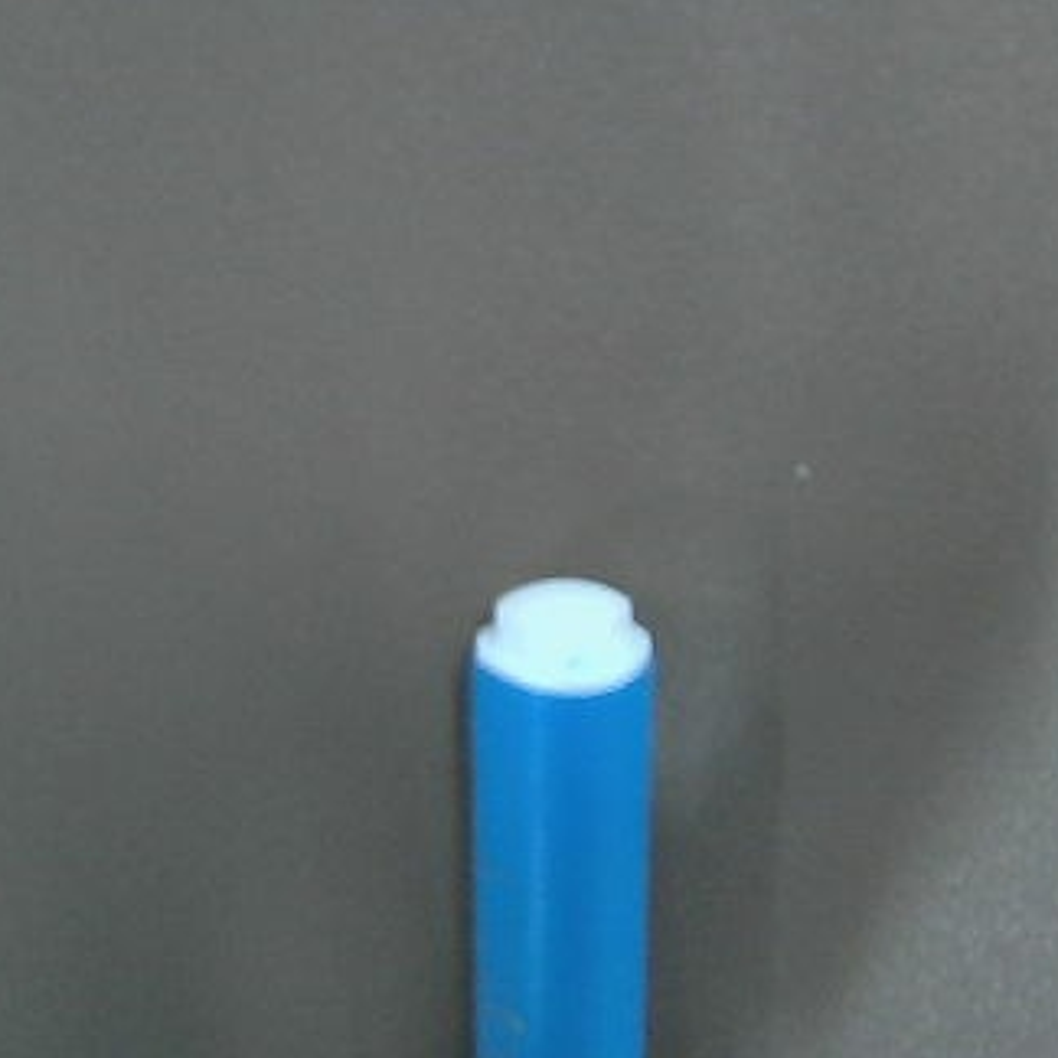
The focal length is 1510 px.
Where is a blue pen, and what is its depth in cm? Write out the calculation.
Position in the image: (566, 671)
Endpoints: (478, 897), (644, 897)
Size in the image = 644 - 478 = 166 px
True size ≈ 1.5 cm
Depth = focal length × true size / size in the image = 1510 × 1.5 / 166 = 13.6 cm
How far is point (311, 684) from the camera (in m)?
0.145
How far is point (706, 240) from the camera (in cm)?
13.3
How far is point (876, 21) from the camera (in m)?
0.128
